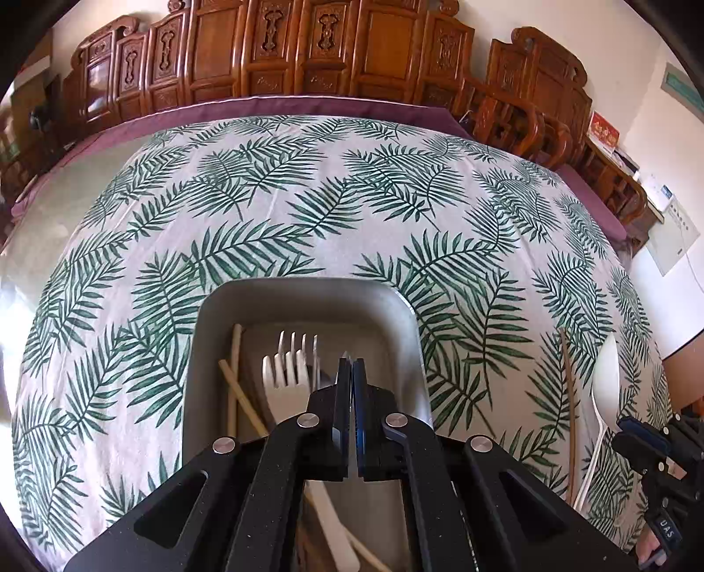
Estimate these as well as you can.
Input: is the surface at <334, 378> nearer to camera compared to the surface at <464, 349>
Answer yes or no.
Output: yes
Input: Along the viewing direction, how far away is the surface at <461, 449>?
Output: 7.0 cm, roughly.
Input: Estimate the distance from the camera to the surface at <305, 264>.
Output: About 22.8 cm from the camera.
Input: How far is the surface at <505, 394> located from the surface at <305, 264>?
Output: Looks like 20.1 cm.
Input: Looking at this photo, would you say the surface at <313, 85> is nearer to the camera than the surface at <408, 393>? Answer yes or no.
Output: no
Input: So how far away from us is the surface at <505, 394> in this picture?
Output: Around 18.5 cm.
